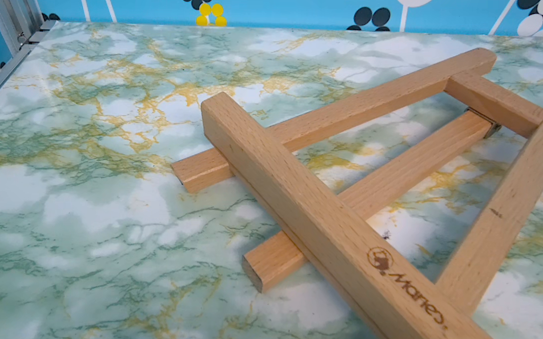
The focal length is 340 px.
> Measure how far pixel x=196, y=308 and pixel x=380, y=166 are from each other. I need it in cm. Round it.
around 16 centimetres
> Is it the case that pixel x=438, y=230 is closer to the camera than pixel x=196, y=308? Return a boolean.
false
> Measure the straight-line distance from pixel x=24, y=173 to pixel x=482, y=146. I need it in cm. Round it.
around 34 centimetres
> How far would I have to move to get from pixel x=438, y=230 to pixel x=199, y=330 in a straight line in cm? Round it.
around 16 centimetres
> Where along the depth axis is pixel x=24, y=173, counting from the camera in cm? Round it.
around 22 centimetres
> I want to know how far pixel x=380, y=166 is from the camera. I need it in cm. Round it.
around 26 centimetres
